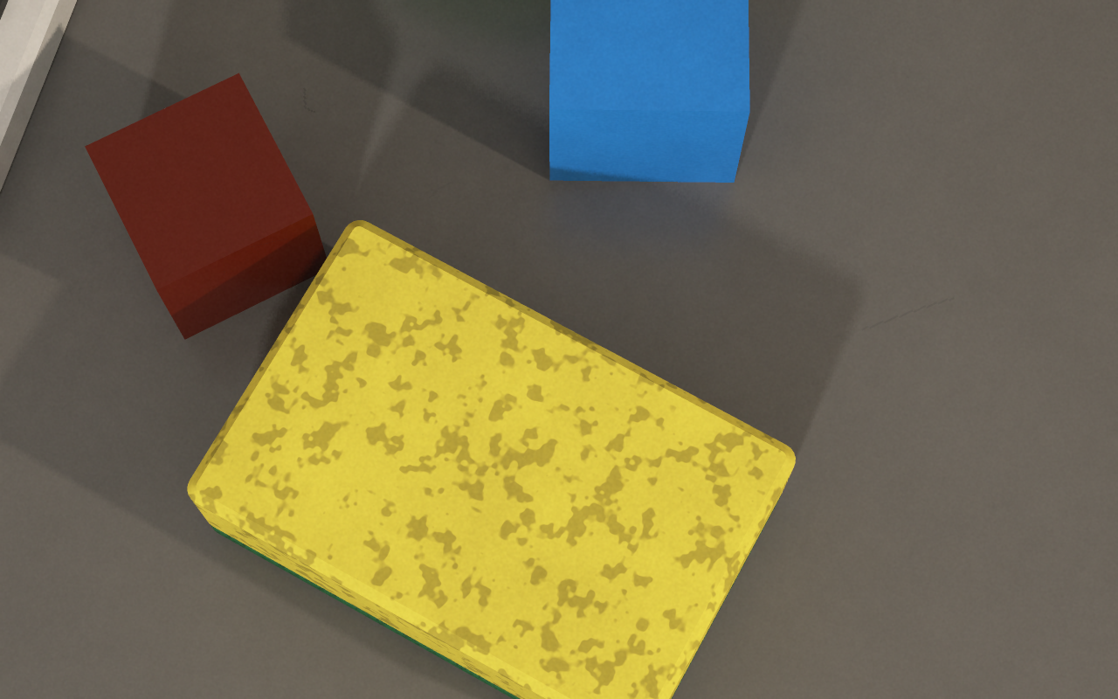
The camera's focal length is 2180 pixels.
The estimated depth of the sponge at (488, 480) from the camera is 16.3 inches.
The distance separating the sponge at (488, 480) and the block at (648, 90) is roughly 3.3 inches.
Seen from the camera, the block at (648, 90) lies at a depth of 16.9 inches.
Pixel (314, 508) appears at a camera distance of 16.3 inches.
